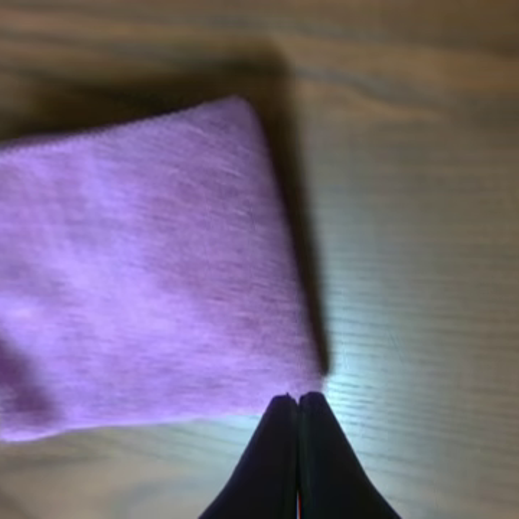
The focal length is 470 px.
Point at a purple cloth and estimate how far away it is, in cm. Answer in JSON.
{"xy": [88, 247], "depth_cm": 17.4}
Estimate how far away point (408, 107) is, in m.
0.16
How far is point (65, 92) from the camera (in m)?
0.19
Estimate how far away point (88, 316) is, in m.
0.19
